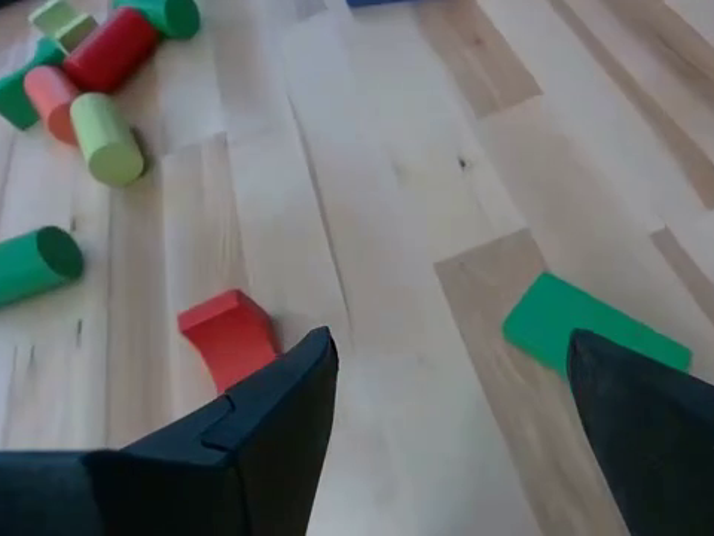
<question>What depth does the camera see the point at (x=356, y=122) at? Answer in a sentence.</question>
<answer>The camera's distance to the point at (x=356, y=122) comes out to 27.7 cm.</answer>
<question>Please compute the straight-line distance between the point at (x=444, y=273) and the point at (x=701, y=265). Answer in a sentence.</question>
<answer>The segment joining the point at (x=444, y=273) and the point at (x=701, y=265) has a length of 10.4 cm.</answer>
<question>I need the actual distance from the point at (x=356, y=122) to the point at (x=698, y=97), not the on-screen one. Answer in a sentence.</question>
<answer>The point at (x=698, y=97) lies at a distance from the point at (x=356, y=122) of about 17.6 cm.</answer>
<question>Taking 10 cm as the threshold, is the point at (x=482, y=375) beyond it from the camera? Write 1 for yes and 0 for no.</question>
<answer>1</answer>
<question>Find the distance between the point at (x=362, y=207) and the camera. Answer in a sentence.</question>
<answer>The depth of the point at (x=362, y=207) is 24.5 cm.</answer>
